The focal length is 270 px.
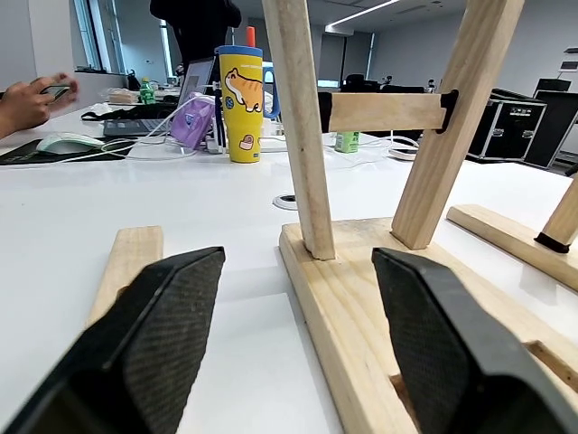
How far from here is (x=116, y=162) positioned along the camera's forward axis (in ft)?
1.78

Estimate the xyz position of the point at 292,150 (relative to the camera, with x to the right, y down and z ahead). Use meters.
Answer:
(-0.002, -0.059, 0.189)

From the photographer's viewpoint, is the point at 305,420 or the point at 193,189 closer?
the point at 305,420

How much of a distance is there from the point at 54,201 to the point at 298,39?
1.224 ft

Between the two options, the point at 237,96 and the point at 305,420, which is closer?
the point at 305,420

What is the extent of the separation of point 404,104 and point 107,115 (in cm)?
126.6

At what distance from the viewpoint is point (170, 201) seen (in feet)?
1.22

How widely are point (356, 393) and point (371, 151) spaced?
76.3 centimetres

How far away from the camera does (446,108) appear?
211 millimetres

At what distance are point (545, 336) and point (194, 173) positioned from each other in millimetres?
511

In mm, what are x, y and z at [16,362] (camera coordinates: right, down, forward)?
(-150, 68, 144)

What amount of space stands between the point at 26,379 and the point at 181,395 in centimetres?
13.0

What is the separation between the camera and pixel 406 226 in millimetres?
247

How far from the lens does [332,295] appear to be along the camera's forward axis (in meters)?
0.18

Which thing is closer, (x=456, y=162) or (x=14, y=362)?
(x=14, y=362)

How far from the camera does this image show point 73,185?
0.41 m

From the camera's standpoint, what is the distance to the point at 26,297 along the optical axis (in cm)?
19.1

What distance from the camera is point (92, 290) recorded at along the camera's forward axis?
0.671 ft

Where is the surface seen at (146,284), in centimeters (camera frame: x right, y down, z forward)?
(-3.5, 1.1, 6.5)

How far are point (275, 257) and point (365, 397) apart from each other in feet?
0.51

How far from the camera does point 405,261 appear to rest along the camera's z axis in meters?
0.08

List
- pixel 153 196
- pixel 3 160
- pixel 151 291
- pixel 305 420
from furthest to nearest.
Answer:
pixel 3 160 → pixel 153 196 → pixel 305 420 → pixel 151 291

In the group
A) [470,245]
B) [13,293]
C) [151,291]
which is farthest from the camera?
[470,245]
